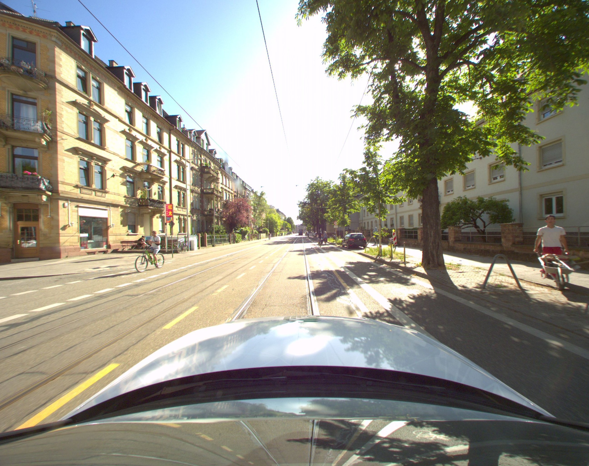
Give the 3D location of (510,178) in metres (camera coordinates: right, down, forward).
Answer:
(15.32, -3.78, 15.90)

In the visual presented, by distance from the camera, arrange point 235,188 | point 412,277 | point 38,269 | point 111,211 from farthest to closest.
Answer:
point 235,188 > point 111,211 > point 38,269 > point 412,277

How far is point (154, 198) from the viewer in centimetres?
2363

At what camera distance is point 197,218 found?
35.9m

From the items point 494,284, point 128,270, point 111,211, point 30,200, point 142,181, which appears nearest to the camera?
point 494,284

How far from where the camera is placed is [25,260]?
13.8 metres

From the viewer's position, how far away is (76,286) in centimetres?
658

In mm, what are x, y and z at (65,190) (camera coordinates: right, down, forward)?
(-16567, -2883, 15684)

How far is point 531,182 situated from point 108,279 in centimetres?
2343

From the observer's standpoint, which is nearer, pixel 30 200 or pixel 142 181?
pixel 30 200

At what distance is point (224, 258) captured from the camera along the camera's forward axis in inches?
529

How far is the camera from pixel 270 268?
9263mm

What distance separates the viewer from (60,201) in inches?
604

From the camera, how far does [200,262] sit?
1148 cm

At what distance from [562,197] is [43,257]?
3251 cm

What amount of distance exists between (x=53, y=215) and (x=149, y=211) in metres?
9.41

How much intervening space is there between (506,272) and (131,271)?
1366cm

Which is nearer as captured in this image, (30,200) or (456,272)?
(456,272)

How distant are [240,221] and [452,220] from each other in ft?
110

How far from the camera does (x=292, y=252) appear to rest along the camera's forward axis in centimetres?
1665

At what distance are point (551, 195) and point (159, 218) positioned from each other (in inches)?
1370

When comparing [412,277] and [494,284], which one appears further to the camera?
[412,277]

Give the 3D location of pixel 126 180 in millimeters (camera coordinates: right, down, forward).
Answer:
(-16886, -5001, 21627)
